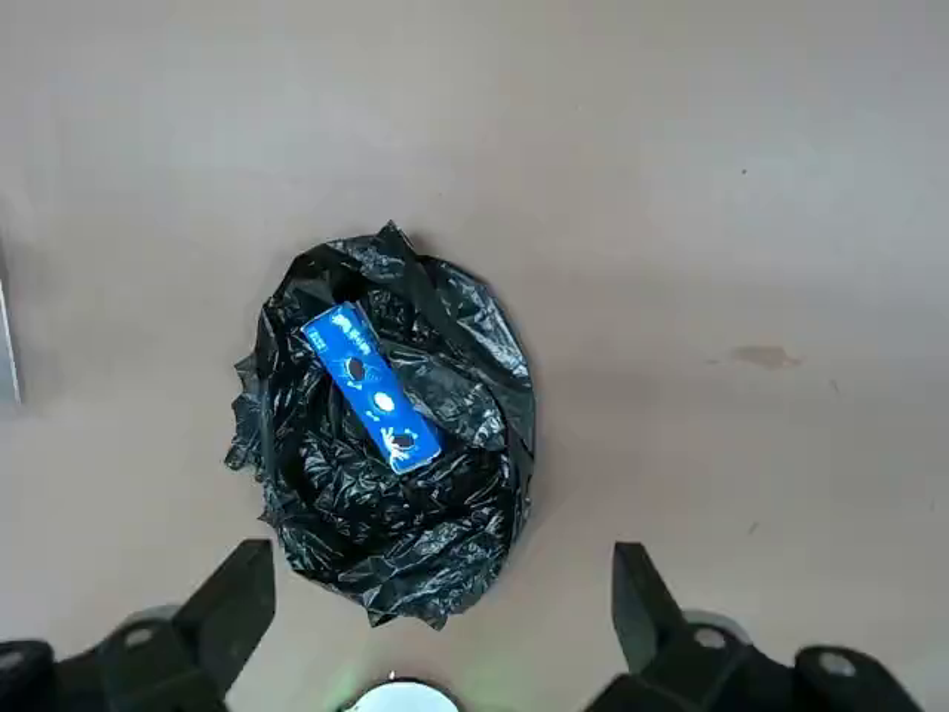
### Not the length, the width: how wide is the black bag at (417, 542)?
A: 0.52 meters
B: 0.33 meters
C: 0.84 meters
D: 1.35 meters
B

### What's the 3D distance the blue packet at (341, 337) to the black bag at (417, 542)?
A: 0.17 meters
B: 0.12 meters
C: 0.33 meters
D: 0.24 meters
D

